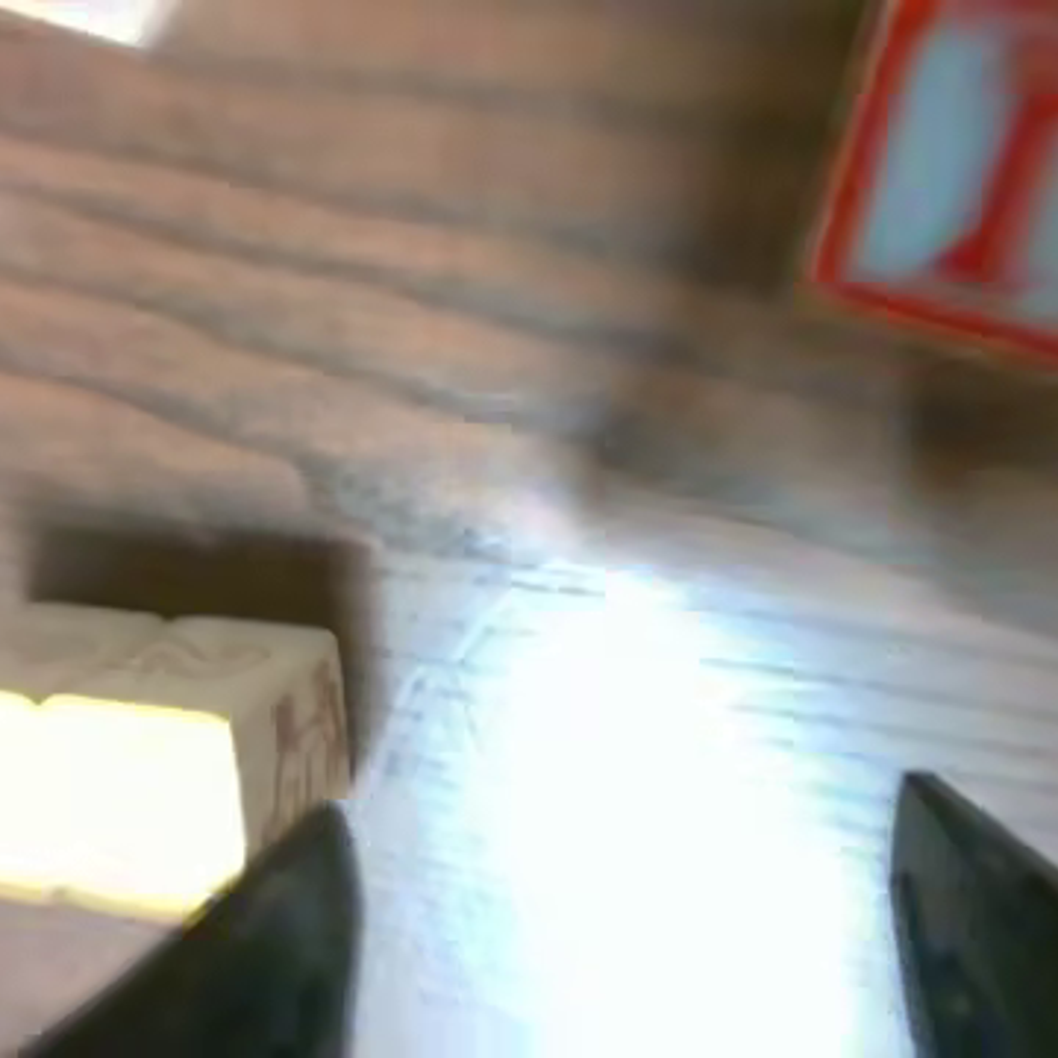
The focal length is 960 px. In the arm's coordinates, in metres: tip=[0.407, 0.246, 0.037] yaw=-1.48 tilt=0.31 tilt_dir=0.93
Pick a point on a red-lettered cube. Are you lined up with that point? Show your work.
Red-lettered cube: pixel (1033, 177)
Spot straight below the gripper: (667, 700)
Error right in the image ≈ 0.035 m
Error up in the image ≈ 0.066 m
Image right, in the arm's axes = (cos(yaw), sin(yaw)) = (cos(-1.48), sin(-1.48)) = (0.091, -0.996)
Image up, in the arm's axes = (-sin(yaw), cos(yaw)) = (0.996, 0.091)
Move = error right × image right + error up × image up = 0.035 × (0.091, -0.996) + 0.066 × (0.996, 0.091) = (0.069, -0.029) m
New position = tip + move = (0.407, 0.246) + (0.069, -0.029) = (0.476, 0.217) m
Distance to move = √(0.069² + (-0.029)²) = 0.075 m
Lined up (within 0.02 m)? 0.075 ≥ 0.02, so no
